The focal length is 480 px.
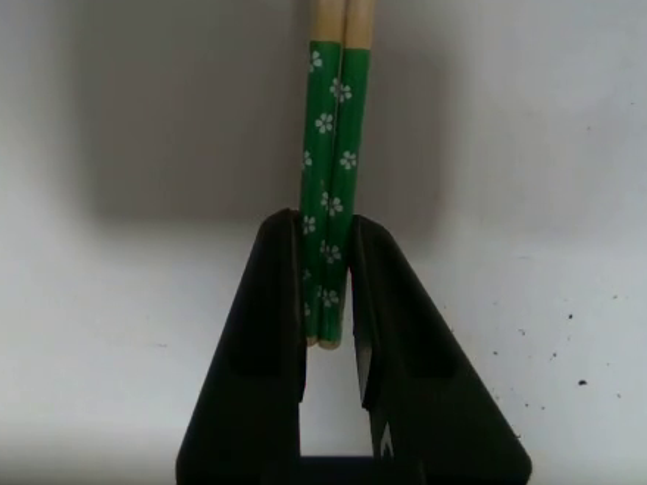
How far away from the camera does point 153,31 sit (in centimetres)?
11.5

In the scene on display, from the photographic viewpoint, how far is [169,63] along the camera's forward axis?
118 millimetres

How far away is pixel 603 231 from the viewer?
5.83 inches

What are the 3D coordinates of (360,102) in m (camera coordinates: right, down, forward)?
(0.009, -0.033, 0.113)

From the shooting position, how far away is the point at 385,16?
0.120 metres

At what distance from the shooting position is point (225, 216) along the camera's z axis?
135 millimetres

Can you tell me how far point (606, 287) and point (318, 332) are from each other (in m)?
0.094

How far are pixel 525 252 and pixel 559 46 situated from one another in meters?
0.057

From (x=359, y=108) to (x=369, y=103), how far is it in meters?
0.014

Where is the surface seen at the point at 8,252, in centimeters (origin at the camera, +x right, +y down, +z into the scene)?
(-8.9, 0.3, 12.9)

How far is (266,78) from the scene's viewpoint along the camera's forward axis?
122 millimetres

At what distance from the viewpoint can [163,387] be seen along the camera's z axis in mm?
153

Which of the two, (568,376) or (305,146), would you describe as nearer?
(305,146)

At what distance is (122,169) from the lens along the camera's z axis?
0.126m

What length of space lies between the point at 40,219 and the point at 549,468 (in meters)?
0.192

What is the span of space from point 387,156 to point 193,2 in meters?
0.063

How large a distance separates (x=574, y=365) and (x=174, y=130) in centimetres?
14.7

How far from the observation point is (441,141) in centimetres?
13.3

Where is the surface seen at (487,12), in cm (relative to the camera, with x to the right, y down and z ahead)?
(4.0, -5.7, 12.2)
